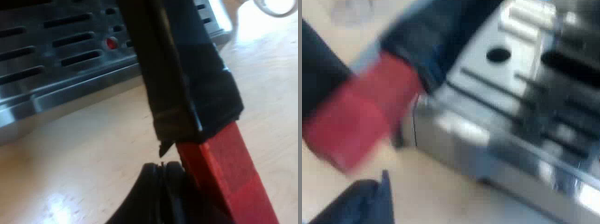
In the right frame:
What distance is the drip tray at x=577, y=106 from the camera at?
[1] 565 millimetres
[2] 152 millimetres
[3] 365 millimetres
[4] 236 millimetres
[3]
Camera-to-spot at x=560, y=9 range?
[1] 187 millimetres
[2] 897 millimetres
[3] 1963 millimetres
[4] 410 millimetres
[4]
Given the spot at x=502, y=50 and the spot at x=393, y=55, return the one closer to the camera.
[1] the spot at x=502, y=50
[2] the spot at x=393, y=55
[2]
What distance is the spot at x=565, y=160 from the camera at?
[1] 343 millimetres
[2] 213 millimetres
[1]
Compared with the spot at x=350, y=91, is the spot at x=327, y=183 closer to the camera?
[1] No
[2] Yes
[1]
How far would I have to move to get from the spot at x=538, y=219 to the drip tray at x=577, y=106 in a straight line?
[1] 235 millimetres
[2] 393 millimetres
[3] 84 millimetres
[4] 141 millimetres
[3]
